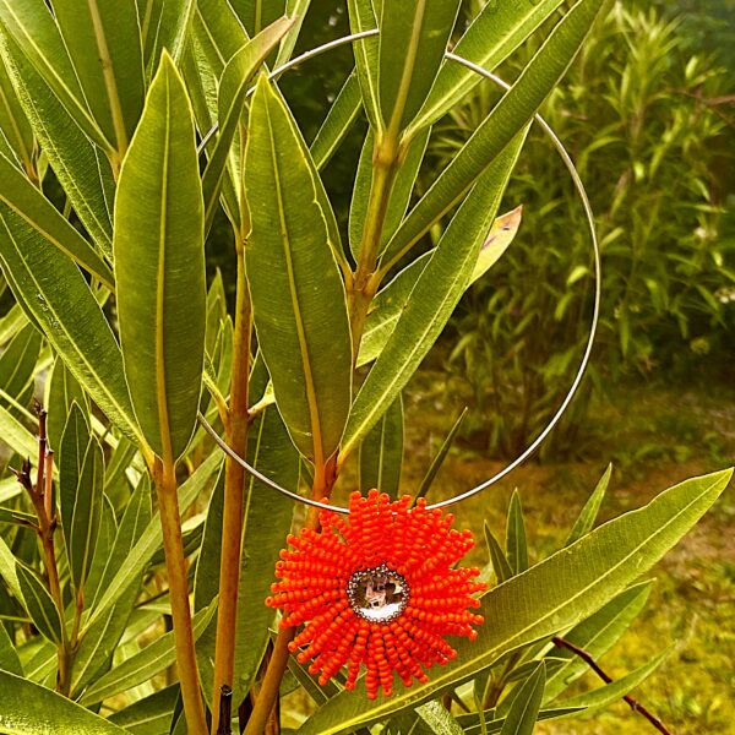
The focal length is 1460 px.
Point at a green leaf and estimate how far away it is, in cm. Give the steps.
Position in the image: (545, 599)
Endpoints: (299, 731), (729, 478)
Size in the image = √((729 - 299)² + (731 - 478)²) = 499 px
True size ≈ 13.3 cm
Distance = focal length × true size / size in the image = 1460 × 13.3 / 499 = 38.9 cm
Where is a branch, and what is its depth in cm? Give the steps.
Position in the image: (609, 680)
Endpoints: (555, 636), (673, 734)
Size in the image = √((673 - 555)² + (734 - 636)²) = 153 px
True size ≈ 5.3 cm
Distance = focal length × true size / size in the image = 1460 × 5.3 / 153 = 50.6 cm
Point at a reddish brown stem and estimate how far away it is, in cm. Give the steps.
Position in the image: (233, 499)
Endpoints: (214, 730), (240, 241)
Size in the image = √((240 - 214)² + (730 - 241)²) = 490 px
True size ≈ 13.6 cm
Distance = focal length × true size / size in the image = 1460 × 13.6 / 490 = 40.5 cm
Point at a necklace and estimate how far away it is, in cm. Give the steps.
Position in the image: (390, 544)
Endpoints: (350, 686), (507, 88)
Size in the image = √((507 - 350)² + (686 - 88)²) = 618 px
True size ≈ 15.9 cm
Distance = focal length × true size / size in the image = 1460 × 15.9 / 618 = 37.6 cm
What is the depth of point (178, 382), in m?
0.374
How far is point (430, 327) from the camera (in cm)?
40.3
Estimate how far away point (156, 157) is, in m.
0.338
